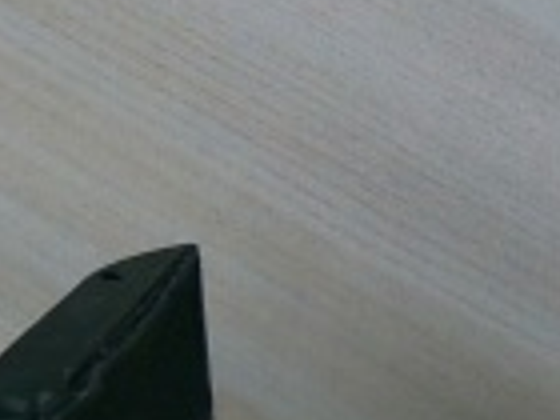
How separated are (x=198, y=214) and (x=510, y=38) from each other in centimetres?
6.2

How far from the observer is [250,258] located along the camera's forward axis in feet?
0.483

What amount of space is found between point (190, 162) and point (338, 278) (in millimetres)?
32

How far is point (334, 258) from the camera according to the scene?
145mm

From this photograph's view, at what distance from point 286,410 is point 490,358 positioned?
3.4 centimetres

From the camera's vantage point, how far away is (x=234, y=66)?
0.515 feet

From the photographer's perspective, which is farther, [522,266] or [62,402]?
[522,266]

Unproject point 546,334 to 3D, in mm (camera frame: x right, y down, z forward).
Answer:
(43, 20, 136)

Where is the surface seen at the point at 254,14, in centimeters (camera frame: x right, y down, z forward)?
(-0.4, -3.5, 15.9)

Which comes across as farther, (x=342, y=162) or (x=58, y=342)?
(x=342, y=162)

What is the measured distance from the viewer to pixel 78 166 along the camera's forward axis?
0.156 meters

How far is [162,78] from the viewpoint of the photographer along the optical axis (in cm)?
15.8

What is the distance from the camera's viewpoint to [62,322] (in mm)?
83

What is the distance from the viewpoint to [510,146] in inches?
5.74

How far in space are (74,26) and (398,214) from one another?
0.066m

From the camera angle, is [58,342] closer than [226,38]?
Yes

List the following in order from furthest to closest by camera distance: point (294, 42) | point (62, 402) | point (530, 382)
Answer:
1. point (294, 42)
2. point (530, 382)
3. point (62, 402)

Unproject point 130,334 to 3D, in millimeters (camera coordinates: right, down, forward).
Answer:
(-13, 11, 82)

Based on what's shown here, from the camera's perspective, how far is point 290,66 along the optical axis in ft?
0.510

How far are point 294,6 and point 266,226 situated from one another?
0.041m

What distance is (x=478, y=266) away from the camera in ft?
0.463

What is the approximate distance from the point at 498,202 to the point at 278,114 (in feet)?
0.134

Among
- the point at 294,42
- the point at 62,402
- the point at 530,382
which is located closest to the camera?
the point at 62,402
